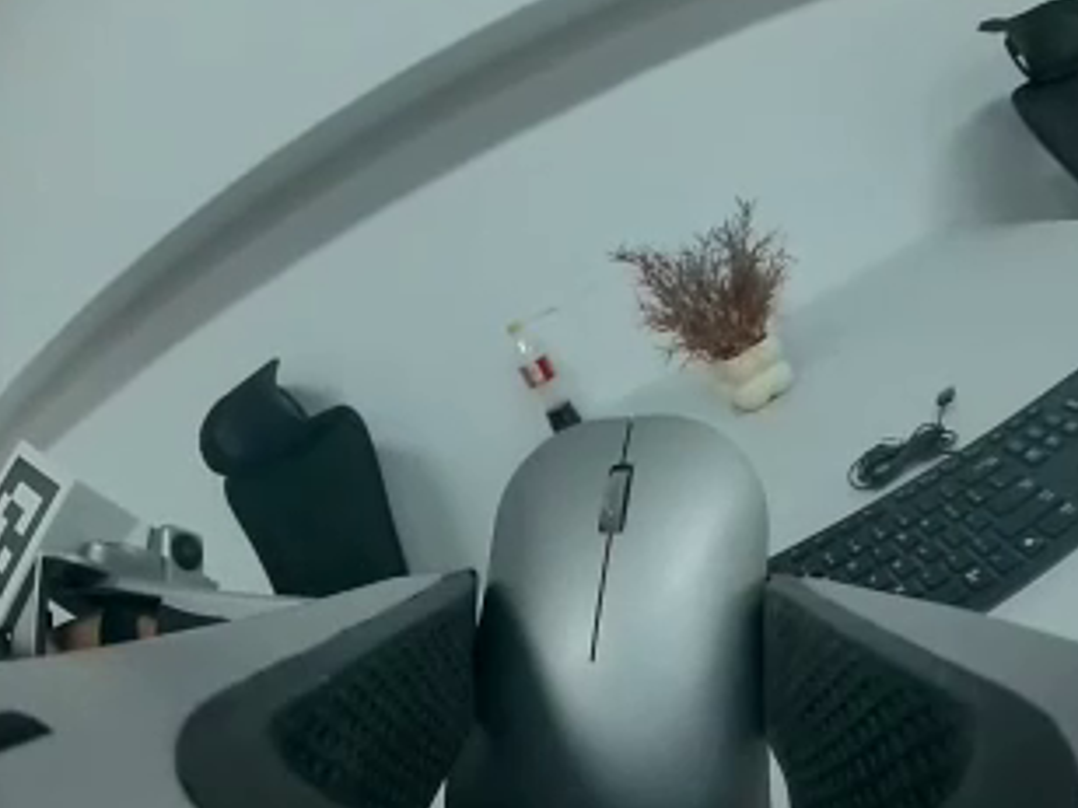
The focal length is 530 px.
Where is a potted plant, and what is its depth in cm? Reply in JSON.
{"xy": [712, 292], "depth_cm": 67.7}
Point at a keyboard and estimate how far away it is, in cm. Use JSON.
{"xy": [992, 515], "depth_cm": 28.9}
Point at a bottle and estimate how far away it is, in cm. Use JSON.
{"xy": [533, 362], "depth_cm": 100.8}
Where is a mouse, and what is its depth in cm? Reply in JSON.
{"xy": [610, 778], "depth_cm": 7.4}
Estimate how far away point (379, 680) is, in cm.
6.3
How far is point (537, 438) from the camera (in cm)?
106.1
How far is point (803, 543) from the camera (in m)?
0.364
